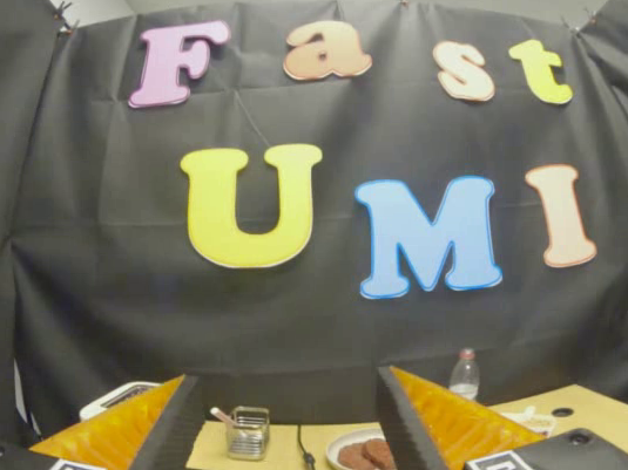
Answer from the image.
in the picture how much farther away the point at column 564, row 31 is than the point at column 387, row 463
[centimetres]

The point at column 564, row 31 sits 41.6 centimeters further back.

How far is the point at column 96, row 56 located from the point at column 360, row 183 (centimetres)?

Somewhere around 99.0 centimeters.

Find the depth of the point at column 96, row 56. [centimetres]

It's roughly 96.9 centimeters from the lens.

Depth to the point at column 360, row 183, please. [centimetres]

That's 92.6 centimeters.

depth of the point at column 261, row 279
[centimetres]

I'd say 88.0 centimeters.

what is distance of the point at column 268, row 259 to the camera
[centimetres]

The camera is 88.9 centimeters from the point at column 268, row 259.

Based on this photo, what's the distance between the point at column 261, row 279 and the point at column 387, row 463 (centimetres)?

About 55.1 centimeters, straight-line.

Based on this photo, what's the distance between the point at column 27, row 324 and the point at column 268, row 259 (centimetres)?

~73.6 centimeters

